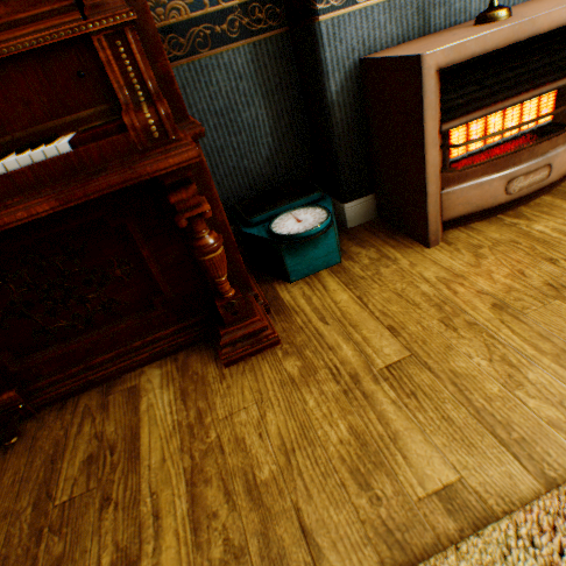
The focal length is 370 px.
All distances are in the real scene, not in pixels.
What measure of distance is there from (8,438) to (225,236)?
4.07 ft

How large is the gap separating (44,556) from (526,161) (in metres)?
2.59

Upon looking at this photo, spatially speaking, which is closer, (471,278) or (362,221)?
(471,278)

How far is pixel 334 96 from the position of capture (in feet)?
6.50

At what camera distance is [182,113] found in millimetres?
1379

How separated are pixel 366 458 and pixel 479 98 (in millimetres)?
1697

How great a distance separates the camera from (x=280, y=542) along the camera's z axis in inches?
40.0

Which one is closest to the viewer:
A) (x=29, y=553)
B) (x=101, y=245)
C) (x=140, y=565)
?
(x=140, y=565)

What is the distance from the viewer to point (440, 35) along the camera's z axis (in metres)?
1.83

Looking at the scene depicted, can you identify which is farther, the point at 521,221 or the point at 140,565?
the point at 521,221

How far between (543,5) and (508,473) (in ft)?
6.77

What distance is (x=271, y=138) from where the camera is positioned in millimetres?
2303

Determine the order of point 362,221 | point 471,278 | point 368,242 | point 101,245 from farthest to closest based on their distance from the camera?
1. point 362,221
2. point 368,242
3. point 471,278
4. point 101,245

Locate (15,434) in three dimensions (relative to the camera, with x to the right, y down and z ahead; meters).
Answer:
(-1.12, 0.64, 1.55)

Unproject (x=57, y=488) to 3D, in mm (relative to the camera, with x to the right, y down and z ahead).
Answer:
(-816, 745, 1337)

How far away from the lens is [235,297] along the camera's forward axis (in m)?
1.56

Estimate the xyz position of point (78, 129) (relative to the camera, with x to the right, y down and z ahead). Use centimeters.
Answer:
(-66, -49, 120)

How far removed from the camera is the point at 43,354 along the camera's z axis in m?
1.64

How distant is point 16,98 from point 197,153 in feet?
1.91

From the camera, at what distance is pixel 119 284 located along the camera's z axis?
1622mm

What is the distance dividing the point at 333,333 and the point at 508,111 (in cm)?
150

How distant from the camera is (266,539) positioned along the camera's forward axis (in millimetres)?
1029

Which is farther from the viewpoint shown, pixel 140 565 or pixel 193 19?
pixel 193 19
